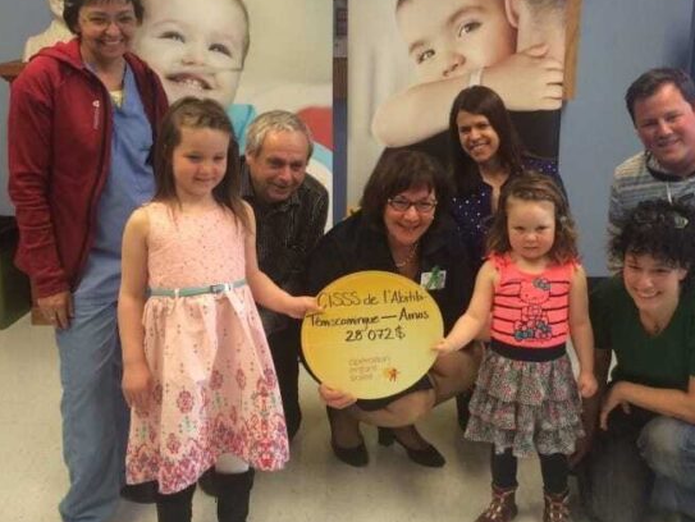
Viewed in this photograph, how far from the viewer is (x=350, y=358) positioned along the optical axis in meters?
1.99

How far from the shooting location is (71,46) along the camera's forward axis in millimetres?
1875

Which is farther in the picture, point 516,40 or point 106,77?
point 516,40

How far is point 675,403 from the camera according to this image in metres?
1.91

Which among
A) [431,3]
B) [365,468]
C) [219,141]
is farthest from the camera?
[431,3]

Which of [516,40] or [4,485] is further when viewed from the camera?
[516,40]

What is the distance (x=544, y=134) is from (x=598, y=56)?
475mm

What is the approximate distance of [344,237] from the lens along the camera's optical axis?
2.18 meters

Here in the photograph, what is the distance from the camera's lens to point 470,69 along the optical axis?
127 inches

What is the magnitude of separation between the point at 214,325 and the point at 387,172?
61 cm

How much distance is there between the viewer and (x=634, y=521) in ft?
6.67

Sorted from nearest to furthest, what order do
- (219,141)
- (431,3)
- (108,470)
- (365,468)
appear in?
1. (219,141)
2. (108,470)
3. (365,468)
4. (431,3)

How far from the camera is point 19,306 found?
11.8 ft

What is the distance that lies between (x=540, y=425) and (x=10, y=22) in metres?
2.83

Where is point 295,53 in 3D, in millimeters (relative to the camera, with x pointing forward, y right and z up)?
(3119, -206, 819)

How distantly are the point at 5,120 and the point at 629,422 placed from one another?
2.93m

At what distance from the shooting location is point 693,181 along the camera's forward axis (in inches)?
79.7

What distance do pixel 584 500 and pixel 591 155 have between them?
1.90 meters

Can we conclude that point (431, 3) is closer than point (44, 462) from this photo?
No

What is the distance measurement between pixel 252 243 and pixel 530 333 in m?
0.70

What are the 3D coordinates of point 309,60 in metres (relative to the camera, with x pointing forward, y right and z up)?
(3.12, -0.15, 0.79)

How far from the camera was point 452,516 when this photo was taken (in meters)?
2.19

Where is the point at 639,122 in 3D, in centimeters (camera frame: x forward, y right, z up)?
(200, 75, 36)
